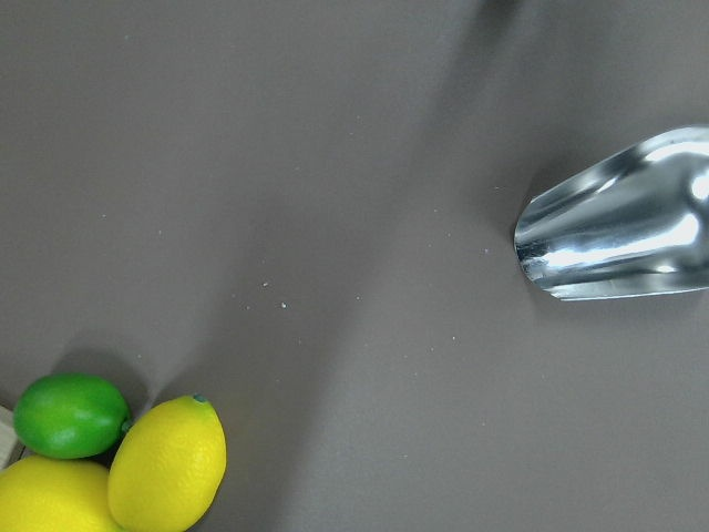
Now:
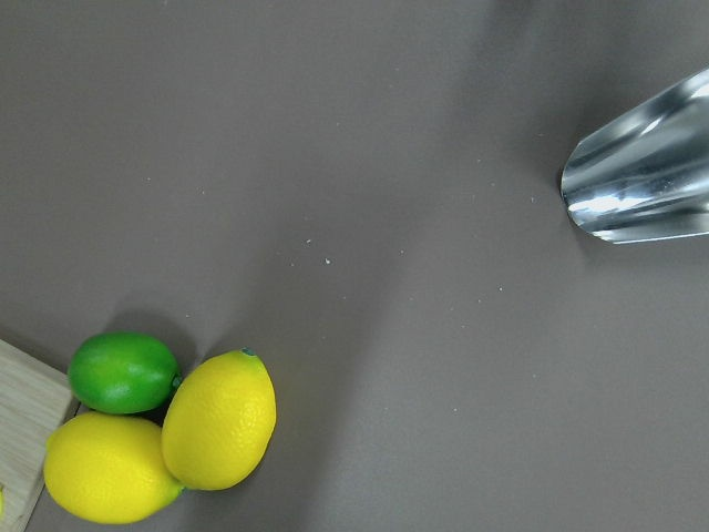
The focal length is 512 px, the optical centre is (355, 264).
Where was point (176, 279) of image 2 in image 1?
[129, 319]
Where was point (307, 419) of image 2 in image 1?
[258, 463]
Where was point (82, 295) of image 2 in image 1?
[31, 332]
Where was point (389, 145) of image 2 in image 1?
[348, 192]
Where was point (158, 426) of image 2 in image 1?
[107, 471]
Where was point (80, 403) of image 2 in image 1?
[25, 448]
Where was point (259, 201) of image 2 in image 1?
[216, 242]
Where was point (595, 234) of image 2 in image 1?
[546, 290]
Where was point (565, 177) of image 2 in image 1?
[519, 232]
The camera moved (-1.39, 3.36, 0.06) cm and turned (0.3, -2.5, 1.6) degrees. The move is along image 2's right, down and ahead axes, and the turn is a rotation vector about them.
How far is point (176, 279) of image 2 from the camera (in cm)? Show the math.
Match in image 1: (129, 319)
Lens distortion: small
With the camera's turn undone = (129, 319) rotated by (-0.3, 2.5, -1.6) degrees = (157, 327)
Disparity in y = 327 - 279 = 48 px
Pixels from centre = 327 - 264 = 63 px
Depth = (focal length · move down - pixels from centre · move ahead) / disparity = (512 · 3.36 - 63 · 0.06) / 48 = (1720.32 - 3.78) / 48 = 1716.54 / 48 = 35.8 cm
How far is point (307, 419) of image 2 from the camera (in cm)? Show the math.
Match in image 1: (258, 463)
Lens distortion: small
With the camera's turn undone = (258, 463) rotated by (-0.3, 2.5, -1.6) degrees = (286, 467)
Disparity in y = 467 - 419 = 48 px
Pixels from centre = 467 - 264 = 203 px
Depth = (focal length · move down - pixels from centre · move ahead) / disparity = (512 · 3.36 - 203 · 0.06) / 48 = (1720.32 - 12.18) / 48 = 1708.14 / 48 = 35.6 cm
